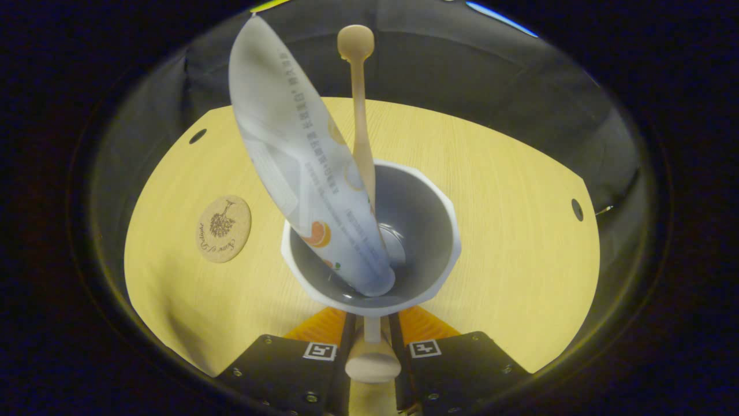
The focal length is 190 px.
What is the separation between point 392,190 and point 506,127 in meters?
0.434

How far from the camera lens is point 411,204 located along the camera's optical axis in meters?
0.109

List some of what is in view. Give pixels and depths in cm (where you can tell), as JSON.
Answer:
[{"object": "white toothpaste tube", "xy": [300, 167], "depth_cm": 4.7}, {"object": "white cup", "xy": [447, 231], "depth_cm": 8.1}, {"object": "pale toothbrush", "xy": [359, 115]}, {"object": "wooden desk", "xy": [508, 190], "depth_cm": 20.8}, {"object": "round cork coaster", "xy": [224, 229], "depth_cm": 16.5}]

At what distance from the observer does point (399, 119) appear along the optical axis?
0.891 ft

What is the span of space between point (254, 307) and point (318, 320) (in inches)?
3.72

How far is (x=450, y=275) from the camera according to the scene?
157 mm

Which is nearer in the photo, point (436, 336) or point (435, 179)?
point (436, 336)

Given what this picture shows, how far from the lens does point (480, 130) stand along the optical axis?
275 mm

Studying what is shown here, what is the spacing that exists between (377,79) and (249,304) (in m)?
0.508

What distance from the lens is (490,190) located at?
0.207 metres

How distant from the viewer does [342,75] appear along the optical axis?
330 mm

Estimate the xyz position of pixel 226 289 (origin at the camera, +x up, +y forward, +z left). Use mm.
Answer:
(-92, 136, 154)

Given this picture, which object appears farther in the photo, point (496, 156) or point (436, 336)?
point (496, 156)

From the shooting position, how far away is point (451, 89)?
0.291 meters

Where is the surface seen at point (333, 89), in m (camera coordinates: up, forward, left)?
(0.361, 0.377, 0.096)

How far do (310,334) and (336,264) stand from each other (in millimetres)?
55

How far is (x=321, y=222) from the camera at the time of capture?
0.058 meters

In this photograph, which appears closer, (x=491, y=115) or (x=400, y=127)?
(x=400, y=127)
